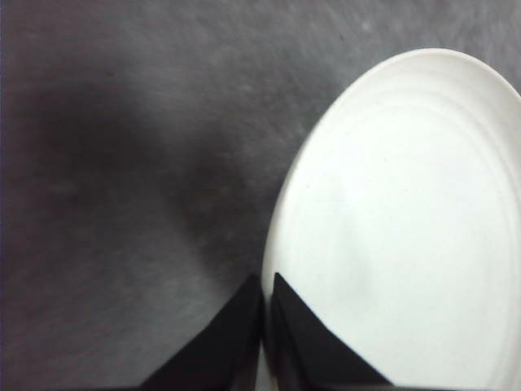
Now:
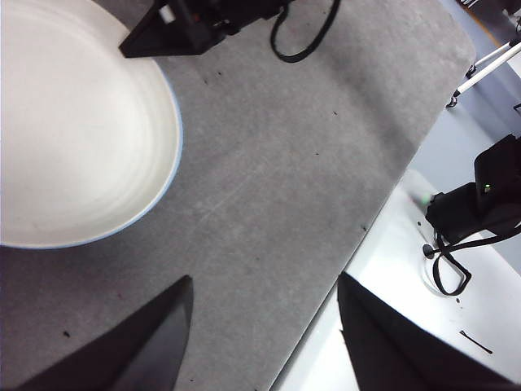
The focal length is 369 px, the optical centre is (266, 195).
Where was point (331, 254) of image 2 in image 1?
out of view
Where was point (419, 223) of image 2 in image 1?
out of view
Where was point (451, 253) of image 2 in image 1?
out of view
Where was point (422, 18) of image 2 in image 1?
out of view
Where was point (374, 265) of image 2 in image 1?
out of view
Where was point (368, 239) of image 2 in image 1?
out of view
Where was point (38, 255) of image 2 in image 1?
out of view
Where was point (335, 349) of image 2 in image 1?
out of view
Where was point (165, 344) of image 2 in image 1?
on the gripper
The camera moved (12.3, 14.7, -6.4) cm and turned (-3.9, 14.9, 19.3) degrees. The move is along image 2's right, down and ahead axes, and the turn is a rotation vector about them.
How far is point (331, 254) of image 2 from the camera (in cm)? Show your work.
In image 1: out of view, so can't triangulate
Depth by eye ≈ 40.4 cm
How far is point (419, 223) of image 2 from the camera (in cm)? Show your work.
In image 1: out of view, so can't triangulate
Depth by eye ≈ 49.6 cm
